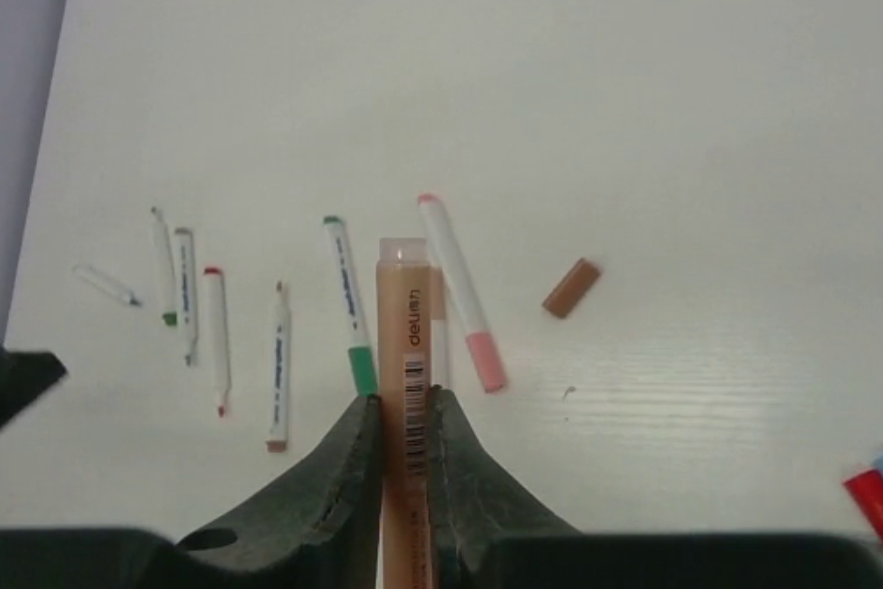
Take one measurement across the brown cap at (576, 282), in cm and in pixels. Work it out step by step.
True size ≈ 3.1 cm
Opposite edges: (551, 314), (592, 264)
Apparent size = √((592 − 551)² + (314 − 264)²) = 65 px
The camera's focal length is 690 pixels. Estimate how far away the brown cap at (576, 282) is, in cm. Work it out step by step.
Depth = focal length × true size ÷ apparent size = 690 × 3.1 ÷ 65 = 32.9 cm
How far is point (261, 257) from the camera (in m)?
0.485
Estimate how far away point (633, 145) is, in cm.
33.5
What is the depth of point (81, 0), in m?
0.757
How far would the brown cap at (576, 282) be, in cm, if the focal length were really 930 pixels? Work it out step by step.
Depth = focal length × true size ÷ apparent size = 930 × 3.1 ÷ 65 = 44.4 cm
